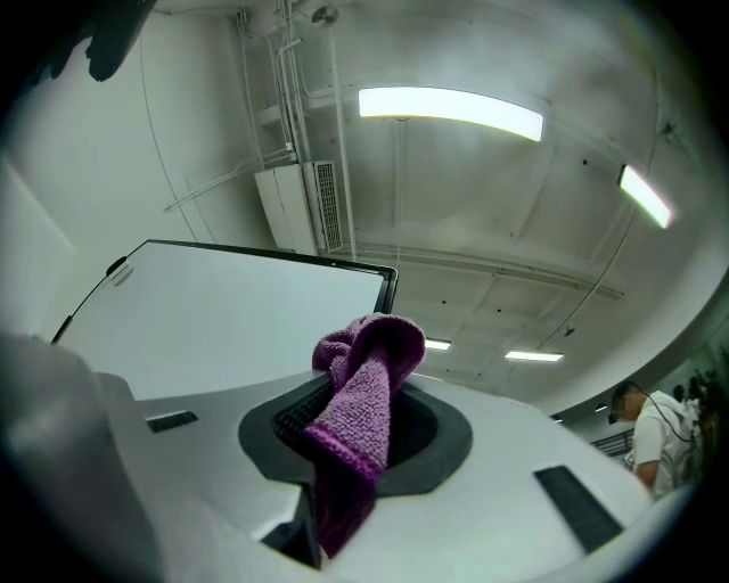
[request] Say which is nearer to the lens: the spot at [461, 194] or the spot at [317, 310].
[reply] The spot at [317, 310]
[request] What's the camera's distance to the spot at [477, 159]?
[reply] 1.22 m
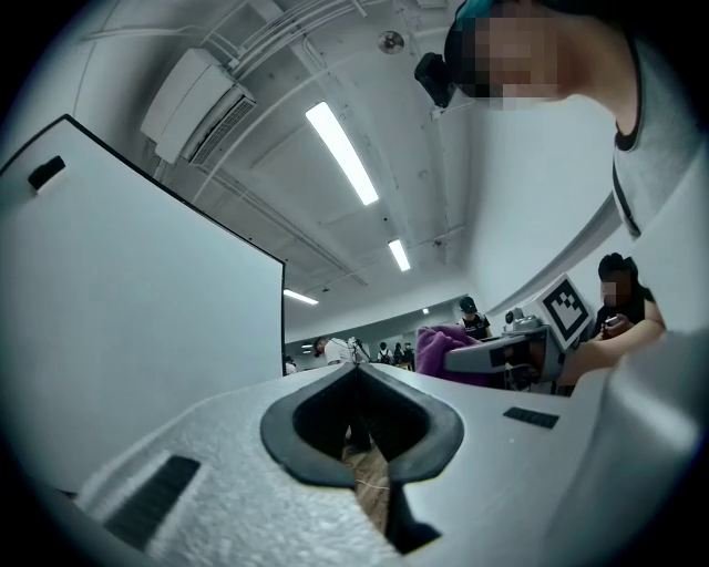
[request] Say which is nearer to the lens: the spot at [286, 208] or the spot at [273, 147].
[reply] The spot at [273, 147]
[request] What's the camera's distance to the spot at [464, 222]?
[reply] 2.83 m
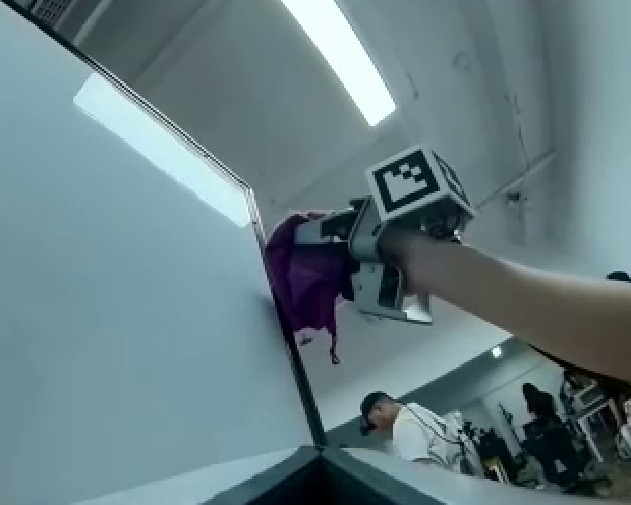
[request] Say which is nearer to the lens: the spot at [68, 208] or the spot at [507, 347].
[reply] The spot at [68, 208]
[request] What's the camera's distance to the spot at [273, 51]?
[reply] 1.83 m
